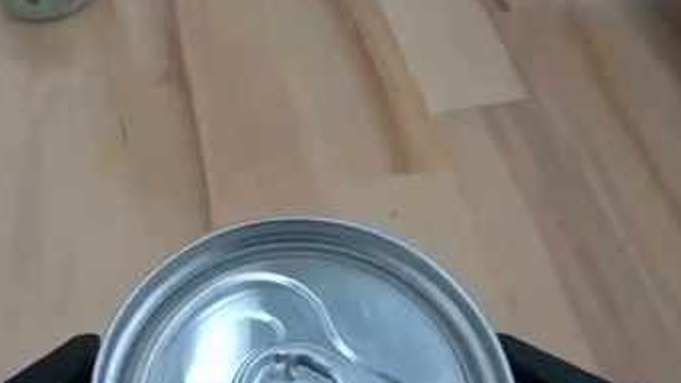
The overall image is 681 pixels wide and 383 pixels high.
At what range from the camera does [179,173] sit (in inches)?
10.07

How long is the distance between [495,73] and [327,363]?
0.757 feet

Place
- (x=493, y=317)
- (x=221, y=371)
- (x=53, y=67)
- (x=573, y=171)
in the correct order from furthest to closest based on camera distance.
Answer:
(x=53, y=67) > (x=573, y=171) > (x=493, y=317) > (x=221, y=371)

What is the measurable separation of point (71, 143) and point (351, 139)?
11.7 cm

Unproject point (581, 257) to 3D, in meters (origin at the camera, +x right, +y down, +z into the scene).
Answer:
(0.083, 0.024, 0.241)

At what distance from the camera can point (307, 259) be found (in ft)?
0.305

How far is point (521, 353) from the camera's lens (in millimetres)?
101

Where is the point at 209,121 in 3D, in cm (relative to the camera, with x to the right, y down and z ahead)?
(-5.6, -2.9, 27.3)

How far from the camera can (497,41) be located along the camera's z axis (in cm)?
30.4

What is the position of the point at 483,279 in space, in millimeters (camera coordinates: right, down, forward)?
(49, 31, 234)

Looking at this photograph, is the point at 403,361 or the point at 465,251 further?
the point at 465,251

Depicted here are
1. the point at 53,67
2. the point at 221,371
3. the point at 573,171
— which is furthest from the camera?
the point at 53,67

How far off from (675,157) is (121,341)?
0.244 meters

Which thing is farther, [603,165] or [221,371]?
[603,165]

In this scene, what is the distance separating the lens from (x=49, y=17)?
0.301 meters

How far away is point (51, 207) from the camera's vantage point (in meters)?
0.244

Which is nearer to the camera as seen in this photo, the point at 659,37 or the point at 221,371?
the point at 221,371

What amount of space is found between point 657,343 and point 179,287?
0.187 m

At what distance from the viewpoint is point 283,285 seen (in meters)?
0.090

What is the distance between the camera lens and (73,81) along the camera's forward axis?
0.284 m

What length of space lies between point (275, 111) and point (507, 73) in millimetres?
99

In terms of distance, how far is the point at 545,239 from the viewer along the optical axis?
0.245 m

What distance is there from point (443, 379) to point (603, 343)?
6.20 inches
